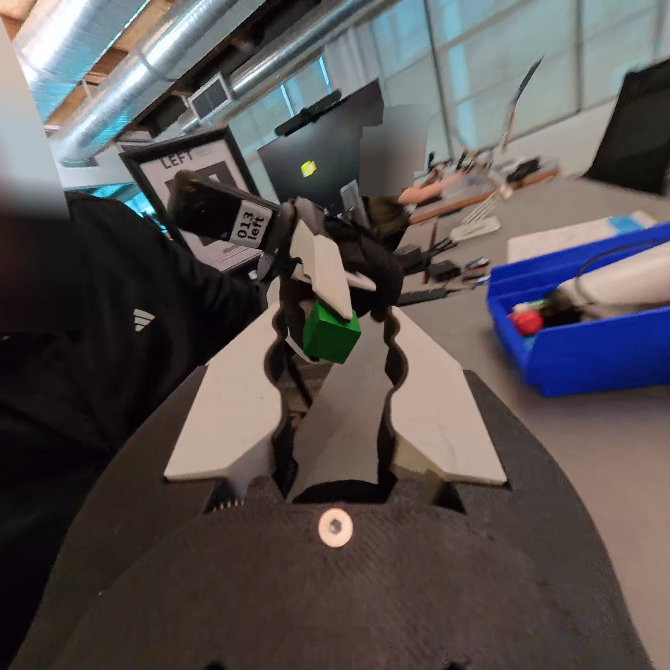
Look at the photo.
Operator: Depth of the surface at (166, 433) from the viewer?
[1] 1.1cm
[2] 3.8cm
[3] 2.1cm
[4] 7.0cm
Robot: 4
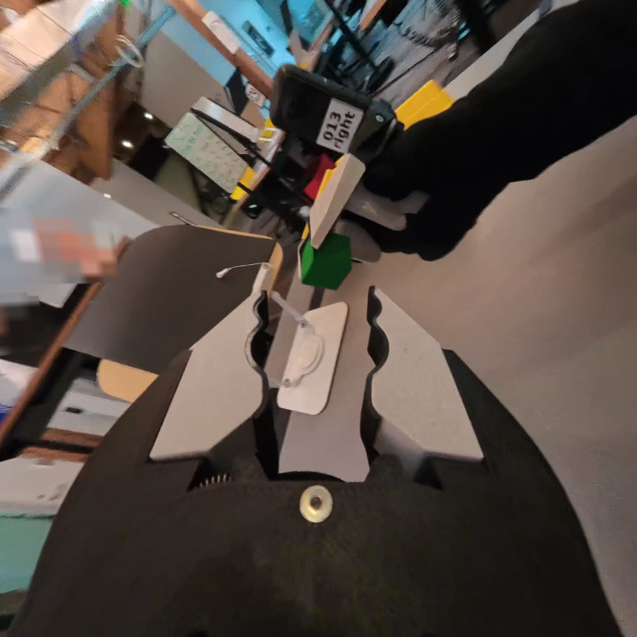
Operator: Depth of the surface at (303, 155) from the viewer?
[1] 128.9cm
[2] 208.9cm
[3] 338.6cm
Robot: 3
